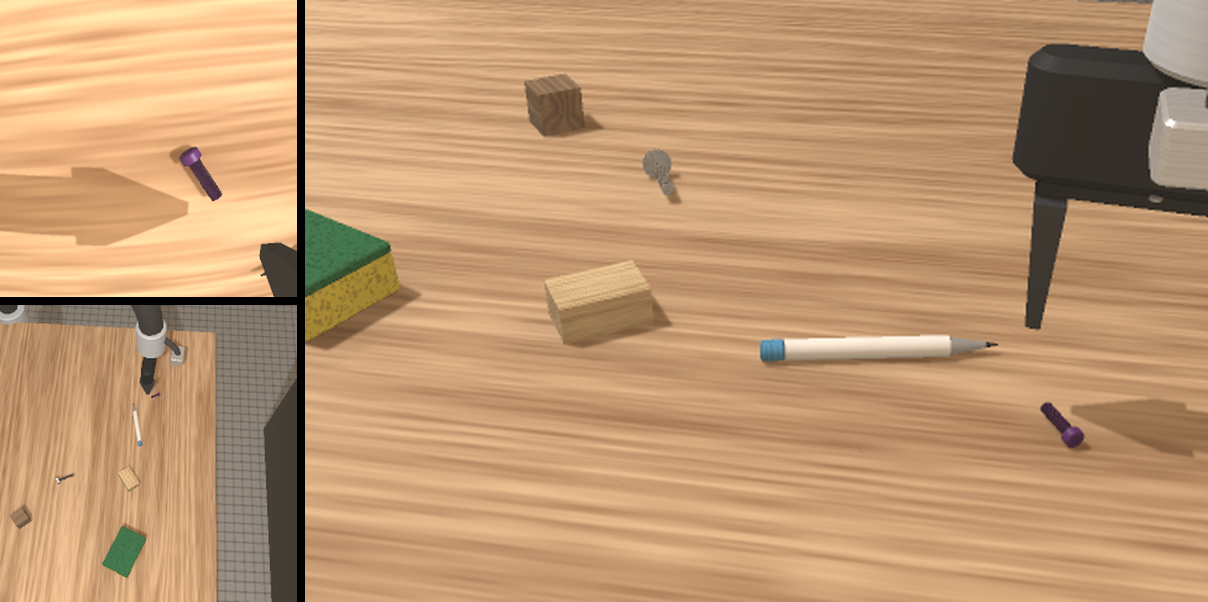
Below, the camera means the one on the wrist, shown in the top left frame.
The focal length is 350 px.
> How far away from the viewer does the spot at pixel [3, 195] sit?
about 6.2 inches
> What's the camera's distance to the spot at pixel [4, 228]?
about 6.3 inches
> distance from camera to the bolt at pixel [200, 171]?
about 5.8 inches
